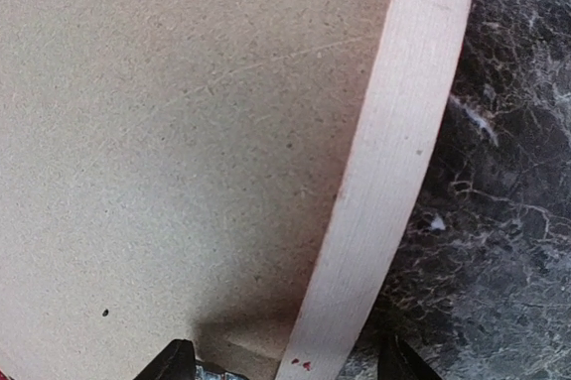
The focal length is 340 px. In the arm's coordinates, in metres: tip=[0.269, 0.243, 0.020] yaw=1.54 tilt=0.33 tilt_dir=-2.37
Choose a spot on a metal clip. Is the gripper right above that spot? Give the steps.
Metal clip: pixel (216, 378)
Going straight down, the gripper lands at: (287, 357)
Error right in the image ~ -0.024 m
Error up in the image ~ -0.015 m
Image right, in the arm's axes = (cos(yaw), sin(yaw)) = (cos(1.54), sin(1.54)) = (0.031, 1.000)
Image up, in the arm's axes = (-sin(yaw), cos(yaw)) = (-1.000, 0.031)
Move = error right * image right + error up * image up = -0.024 * (0.031, 1.000) + (-0.015) * (-1.000, 0.031) = (0.014, -0.024) m
New position = tip + move = (0.269, 0.243) + (0.014, -0.024) = (0.283, 0.219) m
Length of the move = sqrt(0.014**2 + (-0.024)**2) = 0.028 m
Lined up (within 0.02 m)? 0.028 >= 0.02, so no
